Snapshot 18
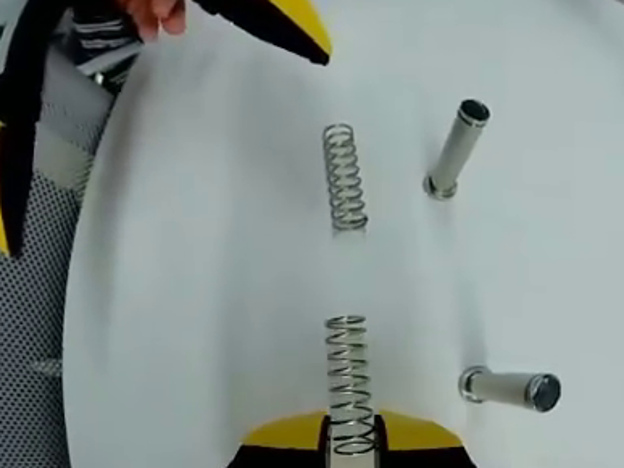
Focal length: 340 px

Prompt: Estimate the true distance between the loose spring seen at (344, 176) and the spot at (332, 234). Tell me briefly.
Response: ~1.2 inches

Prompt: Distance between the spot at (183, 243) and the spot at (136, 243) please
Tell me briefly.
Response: Roughly 1.2 inches.

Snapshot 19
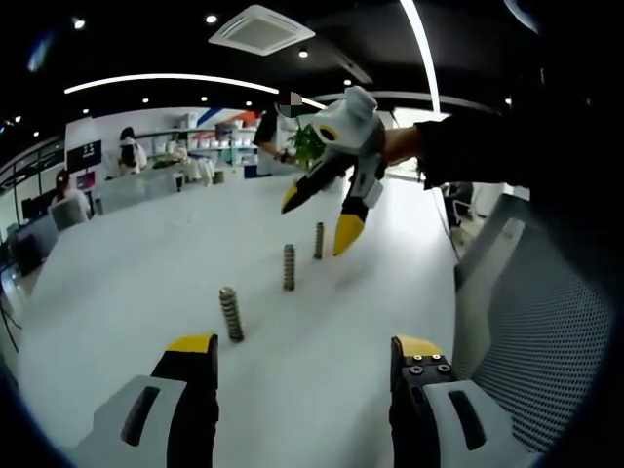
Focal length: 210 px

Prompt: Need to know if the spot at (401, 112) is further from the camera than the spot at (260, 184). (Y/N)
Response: Y

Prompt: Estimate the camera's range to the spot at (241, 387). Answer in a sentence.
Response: It's roughly 4.9 inches from the lens.

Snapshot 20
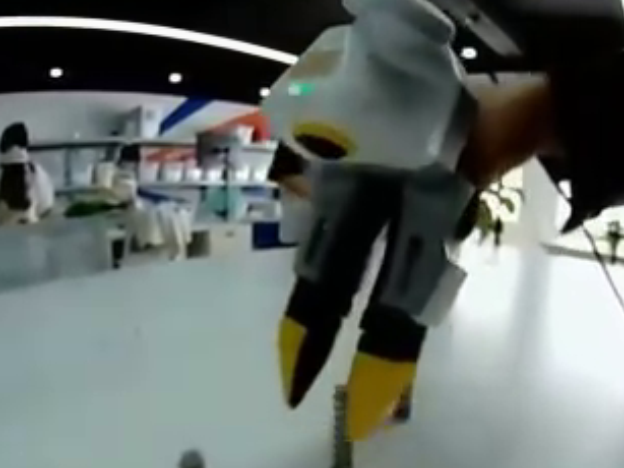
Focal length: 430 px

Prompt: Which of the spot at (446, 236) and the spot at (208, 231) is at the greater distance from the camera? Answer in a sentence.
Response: The spot at (208, 231) is further away.

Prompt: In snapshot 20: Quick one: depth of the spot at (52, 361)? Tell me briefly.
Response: 16.5 inches from the camera.

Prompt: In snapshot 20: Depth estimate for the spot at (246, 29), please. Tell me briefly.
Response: Roughly 149.4 inches.

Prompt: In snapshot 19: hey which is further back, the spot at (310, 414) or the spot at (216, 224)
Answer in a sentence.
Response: My answer is the spot at (216, 224).

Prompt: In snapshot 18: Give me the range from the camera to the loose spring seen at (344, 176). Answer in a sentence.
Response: It's 6.5 inches away.

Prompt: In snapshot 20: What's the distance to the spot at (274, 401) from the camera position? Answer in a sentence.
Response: It's 13.0 inches away.

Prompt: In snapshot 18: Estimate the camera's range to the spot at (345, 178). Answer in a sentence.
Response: It's 6.5 inches away.

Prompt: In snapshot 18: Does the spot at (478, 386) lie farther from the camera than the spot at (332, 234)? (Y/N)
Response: N

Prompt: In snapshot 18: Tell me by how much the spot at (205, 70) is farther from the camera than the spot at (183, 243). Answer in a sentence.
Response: I'd say 2.0 inches.

